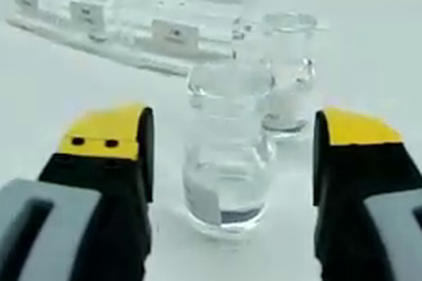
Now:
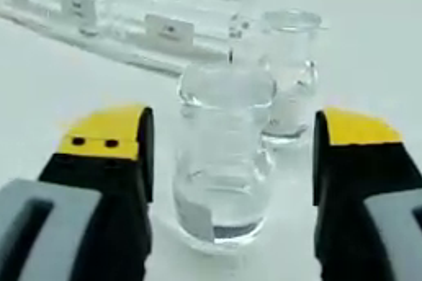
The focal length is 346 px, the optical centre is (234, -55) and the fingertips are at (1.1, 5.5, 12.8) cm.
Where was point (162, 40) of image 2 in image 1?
[169, 43]
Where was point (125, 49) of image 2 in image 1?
[133, 54]
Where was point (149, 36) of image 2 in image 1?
[156, 40]
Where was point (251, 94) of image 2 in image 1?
[253, 87]
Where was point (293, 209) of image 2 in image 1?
[293, 199]
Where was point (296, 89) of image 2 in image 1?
[295, 85]
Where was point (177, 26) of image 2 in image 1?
[182, 30]
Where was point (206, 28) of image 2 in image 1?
[210, 32]
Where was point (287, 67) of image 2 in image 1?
[286, 65]
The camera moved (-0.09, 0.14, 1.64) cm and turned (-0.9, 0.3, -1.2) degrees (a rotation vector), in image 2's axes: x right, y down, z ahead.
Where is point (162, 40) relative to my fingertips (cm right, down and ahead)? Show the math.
Match in image 1: (169, 43)
Lens distortion: small
With the camera's turn undone = (169, 43) rotated by (0.9, -0.3, 1.2) degrees = (165, 36)
Shift in y = 36 − 40 = -4 px, too small to triangulate
Depth by eye ≈ 31.0 cm
Right of the camera ≈ -6.8 cm
Down from the camera ≈ 8.9 cm
Offset = (right, down, depth) − fingertips = (-6.8, 8.9, 31.0) − (1.1, 5.5, 12.8) = (-7.9, 3.4, 18.2) cm
Between the fingers? no
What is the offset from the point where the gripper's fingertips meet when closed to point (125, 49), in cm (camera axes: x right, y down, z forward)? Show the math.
Match in image 1: (133, 54)
Lens distortion: too large to triangulate
Depth by eye ≈ 32.1 cm
Right of the camera ≈ -10.9 cm
Down from the camera ≈ 10.4 cm
Offset = (right, down, depth) − fingertips = (-10.9, 10.4, 32.1) − (1.1, 5.5, 12.8) = (-12.0, 4.9, 19.3) cm
Between the fingers? no
